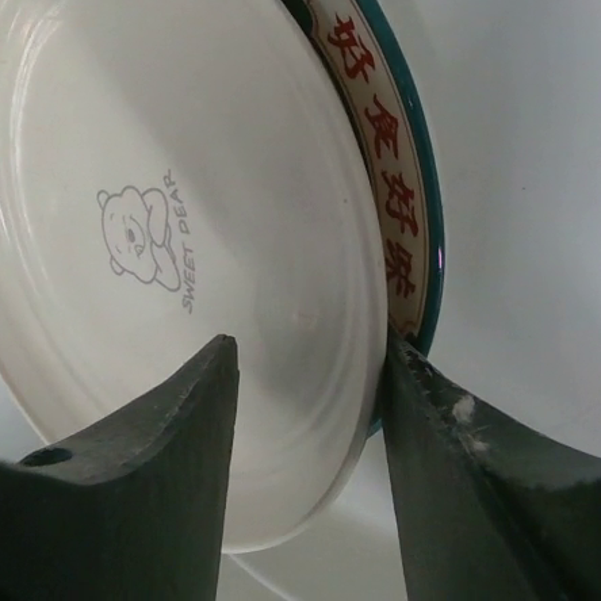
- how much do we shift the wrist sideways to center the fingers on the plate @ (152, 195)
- Should be 1.8 in left.
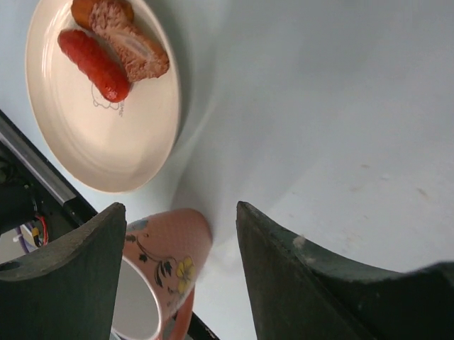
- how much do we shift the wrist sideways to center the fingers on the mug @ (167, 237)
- Should be 0.4 in left.
